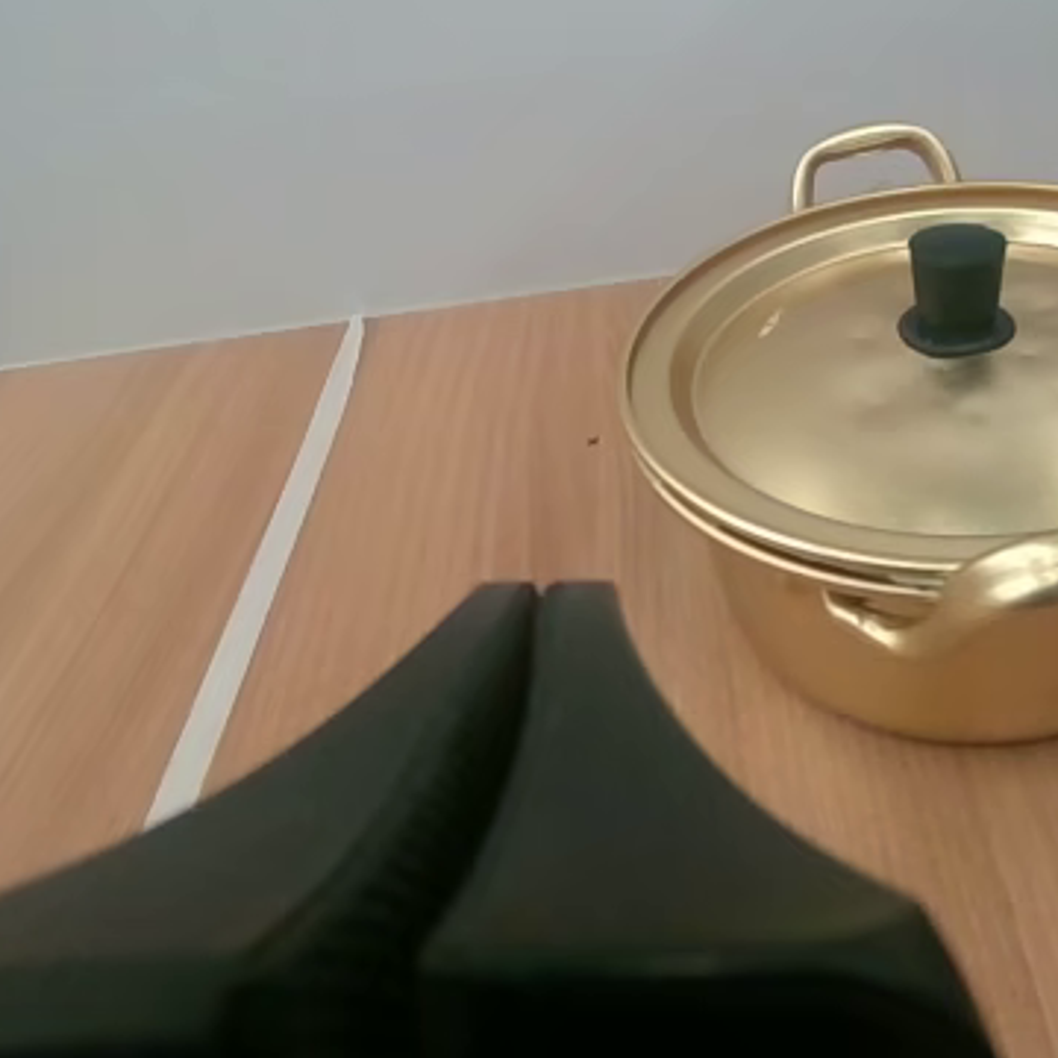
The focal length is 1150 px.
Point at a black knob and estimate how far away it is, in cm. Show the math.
Pixel: (959, 260)
Edge pixels: (958, 224), (958, 357)
Span in pixels = 357 - 224 = 133 px
Physical span: about 3.1 cm
Distance = focal length * physical span / span in pixels = 1150 * 3.1 / 133 = 26.8 cm
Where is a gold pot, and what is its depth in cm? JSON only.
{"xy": [985, 456], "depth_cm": 24.6}
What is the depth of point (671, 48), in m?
0.447
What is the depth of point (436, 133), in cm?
46.3
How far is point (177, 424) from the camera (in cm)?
45.3
